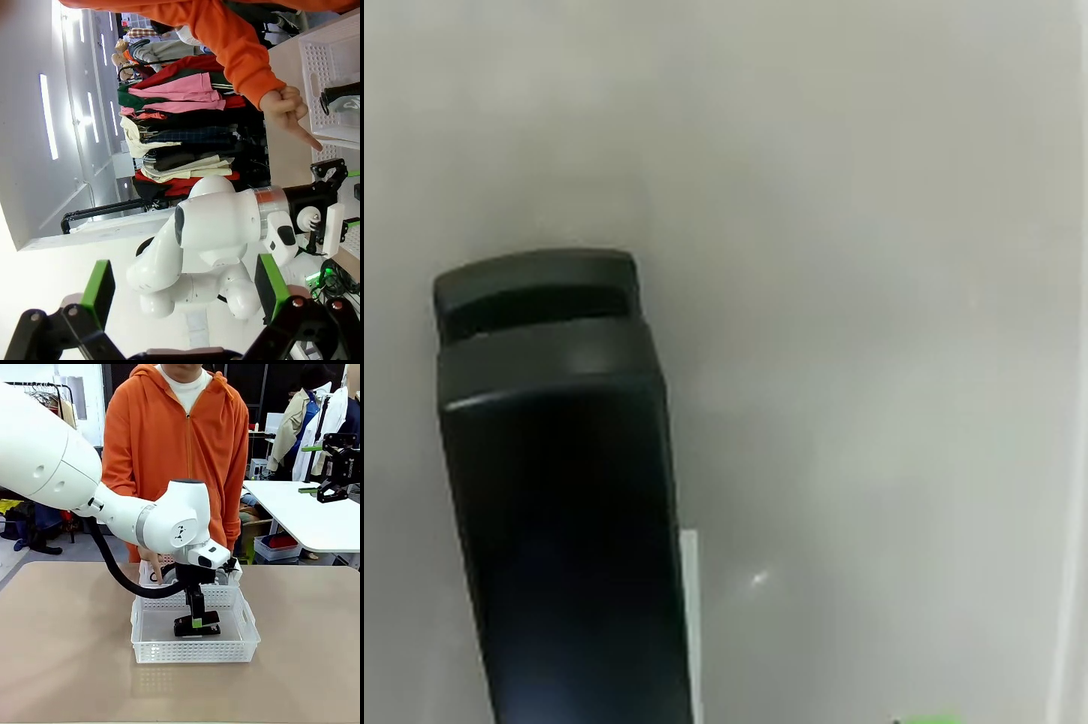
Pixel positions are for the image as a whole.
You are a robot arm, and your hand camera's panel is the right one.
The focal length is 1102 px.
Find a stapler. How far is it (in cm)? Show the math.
Position in the image: (568, 610)
Endpoints: (477, 622), (684, 597)
Size in pixels = √((684 - 477)² + (622 - 597)²) = 209 px
Real size ≈ 2.7 cm
Depth = focal length · real size / size in pixels = 1102 · 2.7 / 209 = 14.2 cm
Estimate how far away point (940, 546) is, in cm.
19.6
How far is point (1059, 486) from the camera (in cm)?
19.4
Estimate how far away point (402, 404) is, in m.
0.183
